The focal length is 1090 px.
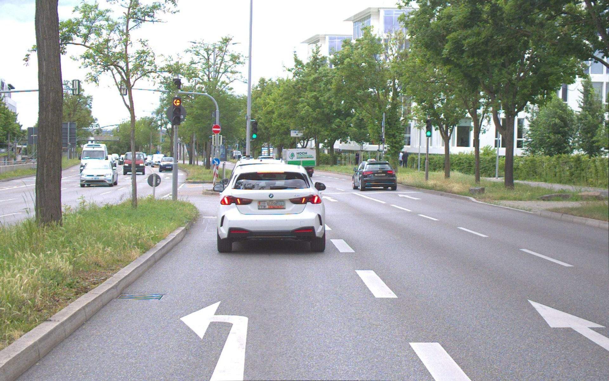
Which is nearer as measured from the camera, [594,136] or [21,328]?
[21,328]

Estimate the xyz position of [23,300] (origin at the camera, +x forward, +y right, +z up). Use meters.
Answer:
(9.74, -2.50, -1.01)

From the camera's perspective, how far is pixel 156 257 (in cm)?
1559

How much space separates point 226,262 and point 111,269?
9.39ft

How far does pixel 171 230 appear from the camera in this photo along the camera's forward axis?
69.4 feet

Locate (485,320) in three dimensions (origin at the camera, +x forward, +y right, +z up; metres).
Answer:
(10.60, 1.78, -1.30)

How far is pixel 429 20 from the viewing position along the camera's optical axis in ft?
142

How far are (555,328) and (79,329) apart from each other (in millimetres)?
4268

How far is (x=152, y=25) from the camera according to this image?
27197 mm

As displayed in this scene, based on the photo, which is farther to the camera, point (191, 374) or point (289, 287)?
point (289, 287)

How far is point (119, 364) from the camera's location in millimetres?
8191

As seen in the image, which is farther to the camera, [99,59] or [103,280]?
[99,59]

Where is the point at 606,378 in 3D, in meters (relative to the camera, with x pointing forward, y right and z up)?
(7.62, 2.13, -1.34)

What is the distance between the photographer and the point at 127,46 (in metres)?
25.1

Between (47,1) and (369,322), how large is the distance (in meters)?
9.17

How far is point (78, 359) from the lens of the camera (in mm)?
8456

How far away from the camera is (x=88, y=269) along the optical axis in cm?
1365

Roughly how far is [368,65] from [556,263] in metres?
60.5

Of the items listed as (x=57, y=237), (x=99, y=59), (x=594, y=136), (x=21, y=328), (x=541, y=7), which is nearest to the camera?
(x=21, y=328)

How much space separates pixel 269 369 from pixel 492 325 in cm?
298

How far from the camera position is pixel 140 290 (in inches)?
502

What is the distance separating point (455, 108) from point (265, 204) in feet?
116

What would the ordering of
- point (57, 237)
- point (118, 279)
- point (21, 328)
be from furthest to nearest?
point (57, 237) → point (118, 279) → point (21, 328)
